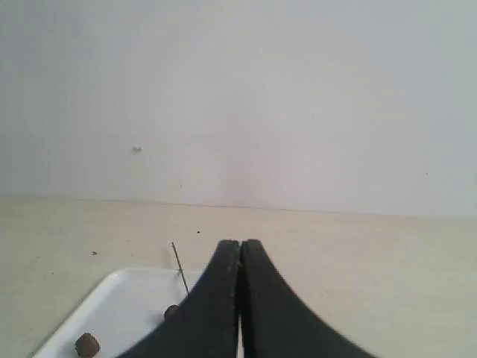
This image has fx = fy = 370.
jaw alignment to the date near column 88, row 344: 0.15m left, 0.23m down.
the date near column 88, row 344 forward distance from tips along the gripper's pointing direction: 0.20m.
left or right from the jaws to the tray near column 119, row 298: Left.
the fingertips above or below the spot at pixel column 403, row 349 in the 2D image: Above.
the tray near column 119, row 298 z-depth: 0.47m.
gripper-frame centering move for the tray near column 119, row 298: 0.15m left, 0.25m down.
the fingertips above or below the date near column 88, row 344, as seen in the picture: Above.
